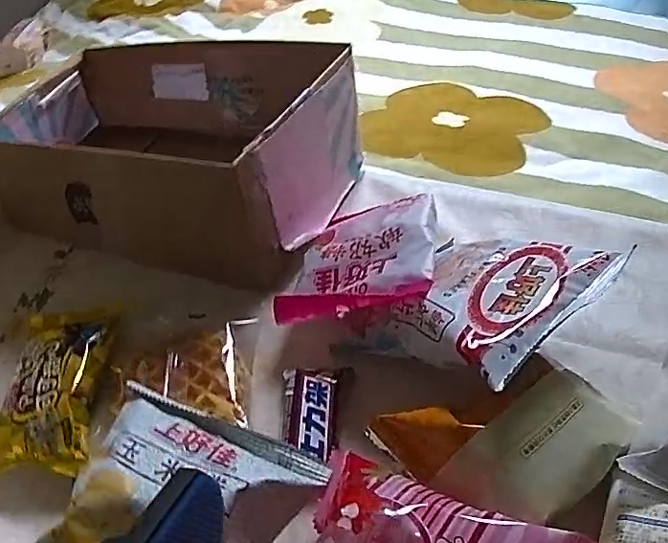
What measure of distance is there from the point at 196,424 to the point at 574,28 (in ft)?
3.62

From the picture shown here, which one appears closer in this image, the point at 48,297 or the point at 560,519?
the point at 560,519

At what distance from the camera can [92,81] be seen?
1.849ft

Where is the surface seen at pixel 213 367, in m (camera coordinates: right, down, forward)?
(-0.070, 0.053, 0.331)

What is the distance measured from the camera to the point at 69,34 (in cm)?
119.6

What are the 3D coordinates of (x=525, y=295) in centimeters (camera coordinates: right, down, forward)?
(9.4, 1.2, 27.9)

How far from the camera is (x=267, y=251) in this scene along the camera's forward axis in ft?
1.27

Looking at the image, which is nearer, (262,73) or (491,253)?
(491,253)

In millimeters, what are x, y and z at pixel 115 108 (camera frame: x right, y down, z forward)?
(-235, -168, 571)

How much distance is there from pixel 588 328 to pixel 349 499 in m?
0.19

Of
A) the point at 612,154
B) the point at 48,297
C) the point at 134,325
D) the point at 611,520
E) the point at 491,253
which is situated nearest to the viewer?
the point at 611,520

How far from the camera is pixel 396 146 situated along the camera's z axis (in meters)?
0.82

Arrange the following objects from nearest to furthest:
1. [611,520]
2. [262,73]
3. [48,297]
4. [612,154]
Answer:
[611,520], [48,297], [262,73], [612,154]

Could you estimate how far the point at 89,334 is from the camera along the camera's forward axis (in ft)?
1.19

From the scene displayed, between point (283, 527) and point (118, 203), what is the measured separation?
25.4cm

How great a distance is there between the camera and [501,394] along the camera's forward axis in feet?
0.90

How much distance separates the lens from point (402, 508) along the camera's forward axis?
22.8 cm

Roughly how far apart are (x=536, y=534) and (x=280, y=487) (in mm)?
115

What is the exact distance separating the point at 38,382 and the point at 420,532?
257 millimetres

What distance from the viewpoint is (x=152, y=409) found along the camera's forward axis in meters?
0.29

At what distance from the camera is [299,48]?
45.4 cm

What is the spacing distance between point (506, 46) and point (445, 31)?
140 millimetres

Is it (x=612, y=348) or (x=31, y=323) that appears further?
(x=31, y=323)
